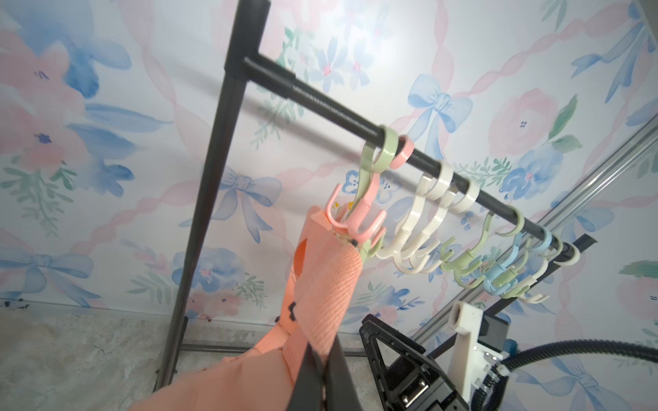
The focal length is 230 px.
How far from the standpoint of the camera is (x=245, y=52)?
0.516ft

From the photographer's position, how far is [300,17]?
0.312 metres

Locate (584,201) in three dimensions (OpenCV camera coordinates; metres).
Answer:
(0.685, -0.022, 0.604)

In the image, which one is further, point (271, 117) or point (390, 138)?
point (271, 117)

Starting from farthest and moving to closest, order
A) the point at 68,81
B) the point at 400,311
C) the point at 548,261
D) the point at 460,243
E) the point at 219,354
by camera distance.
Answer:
the point at 400,311 > the point at 460,243 > the point at 219,354 > the point at 548,261 > the point at 68,81

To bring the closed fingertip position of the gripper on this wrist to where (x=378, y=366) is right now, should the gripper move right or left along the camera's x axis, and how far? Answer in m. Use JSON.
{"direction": "right", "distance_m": 0.054}

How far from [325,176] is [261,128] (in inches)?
5.70

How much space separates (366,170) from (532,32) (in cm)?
43.1

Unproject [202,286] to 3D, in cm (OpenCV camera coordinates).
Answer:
(-28.4, 16.8, 53.8)

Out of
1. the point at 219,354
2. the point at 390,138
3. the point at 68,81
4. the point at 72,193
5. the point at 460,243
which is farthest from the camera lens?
the point at 460,243

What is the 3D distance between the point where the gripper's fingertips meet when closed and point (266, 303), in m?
0.577

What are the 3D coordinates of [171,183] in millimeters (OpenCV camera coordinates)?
(-261, -42, 394)

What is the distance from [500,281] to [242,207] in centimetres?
49.1

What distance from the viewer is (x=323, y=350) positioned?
0.078 m

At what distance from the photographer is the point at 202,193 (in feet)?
0.697

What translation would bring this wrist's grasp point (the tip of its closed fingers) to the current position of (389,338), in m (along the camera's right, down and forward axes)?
(0.068, 0.075, 0.144)

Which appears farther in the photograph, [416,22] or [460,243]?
[460,243]

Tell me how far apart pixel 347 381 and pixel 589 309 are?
2.711 feet

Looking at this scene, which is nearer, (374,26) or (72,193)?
(374,26)

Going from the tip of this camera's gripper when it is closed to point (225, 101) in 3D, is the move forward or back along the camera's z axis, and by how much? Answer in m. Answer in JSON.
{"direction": "forward", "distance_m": 0.079}

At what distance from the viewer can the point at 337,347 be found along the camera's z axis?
0.266 ft

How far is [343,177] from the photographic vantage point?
464 mm

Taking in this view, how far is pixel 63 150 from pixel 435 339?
1087 millimetres

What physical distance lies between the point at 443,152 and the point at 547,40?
230mm

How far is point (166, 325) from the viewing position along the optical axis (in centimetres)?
52.3

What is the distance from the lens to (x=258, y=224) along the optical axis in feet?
1.583

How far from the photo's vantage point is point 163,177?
38.4 cm
